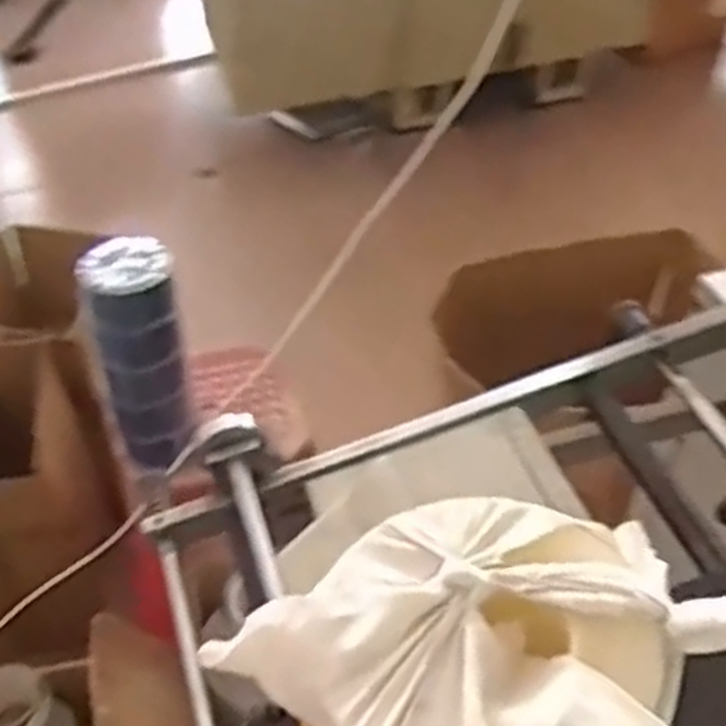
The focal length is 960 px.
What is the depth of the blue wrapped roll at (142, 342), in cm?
125.1
